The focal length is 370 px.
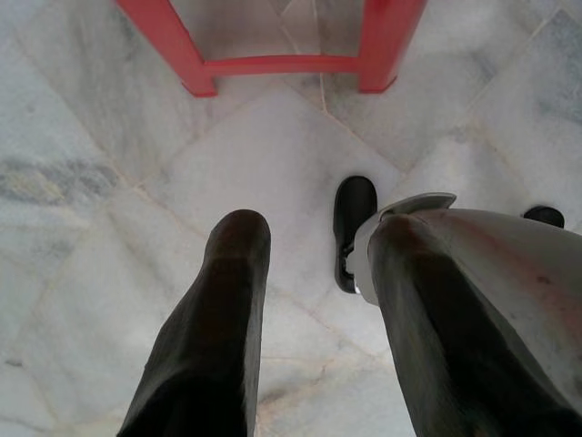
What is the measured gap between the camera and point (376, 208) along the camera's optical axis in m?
0.631

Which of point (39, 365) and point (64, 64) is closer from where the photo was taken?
point (64, 64)

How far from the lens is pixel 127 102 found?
2.075 feet

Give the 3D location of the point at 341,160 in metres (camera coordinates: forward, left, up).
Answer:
(0.629, -0.078, 0.095)

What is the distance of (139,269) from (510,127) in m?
0.698

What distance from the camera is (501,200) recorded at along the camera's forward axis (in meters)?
0.629

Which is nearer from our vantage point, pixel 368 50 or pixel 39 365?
pixel 368 50

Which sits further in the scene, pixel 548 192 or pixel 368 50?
pixel 548 192

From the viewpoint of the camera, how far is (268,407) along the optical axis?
708 mm

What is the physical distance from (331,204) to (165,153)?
305 millimetres

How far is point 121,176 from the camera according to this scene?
0.653 meters

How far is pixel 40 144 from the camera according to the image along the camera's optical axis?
0.653 metres

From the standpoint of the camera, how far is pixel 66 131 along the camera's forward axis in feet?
2.123

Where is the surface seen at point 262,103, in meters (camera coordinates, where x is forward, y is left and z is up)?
(0.620, 0.056, 0.191)

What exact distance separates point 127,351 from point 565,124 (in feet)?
2.902

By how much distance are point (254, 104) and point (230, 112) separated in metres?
0.043

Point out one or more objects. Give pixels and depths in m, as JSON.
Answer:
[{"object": "white marble floor", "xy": [92, 183], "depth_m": 0.659}]

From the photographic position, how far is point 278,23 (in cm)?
59.8
